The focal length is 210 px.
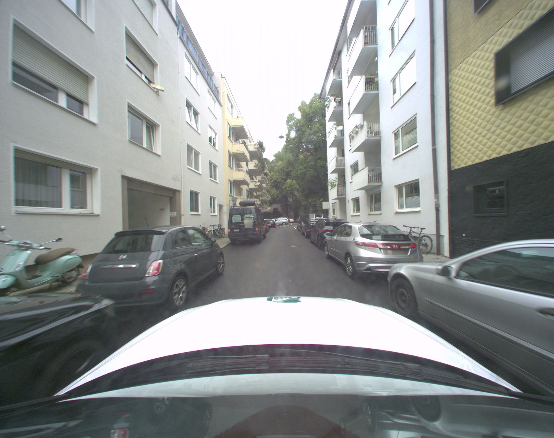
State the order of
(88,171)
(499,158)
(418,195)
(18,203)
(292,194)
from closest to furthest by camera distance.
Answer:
(18,203) < (499,158) < (88,171) < (418,195) < (292,194)

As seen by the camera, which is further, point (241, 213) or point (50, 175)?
point (241, 213)

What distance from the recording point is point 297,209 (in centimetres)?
5981

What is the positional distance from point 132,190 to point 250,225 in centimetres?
617

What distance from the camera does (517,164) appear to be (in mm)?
5040

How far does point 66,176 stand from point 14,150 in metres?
1.31

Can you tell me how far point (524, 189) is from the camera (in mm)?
4937

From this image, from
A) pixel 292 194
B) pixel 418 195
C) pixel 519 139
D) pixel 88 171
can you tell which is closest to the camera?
pixel 519 139

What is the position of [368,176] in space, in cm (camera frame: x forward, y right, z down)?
(1185, 501, -235)

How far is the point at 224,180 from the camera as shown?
1947cm

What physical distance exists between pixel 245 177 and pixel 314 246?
45.5ft

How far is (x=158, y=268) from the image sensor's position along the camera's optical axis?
3.46 metres

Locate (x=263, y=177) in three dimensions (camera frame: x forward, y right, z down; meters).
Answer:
(38.90, -3.27, -7.39)

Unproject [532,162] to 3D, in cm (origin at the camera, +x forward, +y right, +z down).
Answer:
(473, 574, -126)

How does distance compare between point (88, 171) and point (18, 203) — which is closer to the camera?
point (18, 203)

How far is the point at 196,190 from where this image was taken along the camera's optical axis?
535 inches

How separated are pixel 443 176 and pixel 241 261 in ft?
25.8

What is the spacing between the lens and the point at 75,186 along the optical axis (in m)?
6.33

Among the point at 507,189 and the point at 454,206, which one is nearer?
the point at 507,189

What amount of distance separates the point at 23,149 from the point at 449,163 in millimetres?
11726

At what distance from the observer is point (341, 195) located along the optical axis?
60.8 feet

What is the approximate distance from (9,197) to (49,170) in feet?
5.44

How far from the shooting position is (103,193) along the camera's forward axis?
665cm
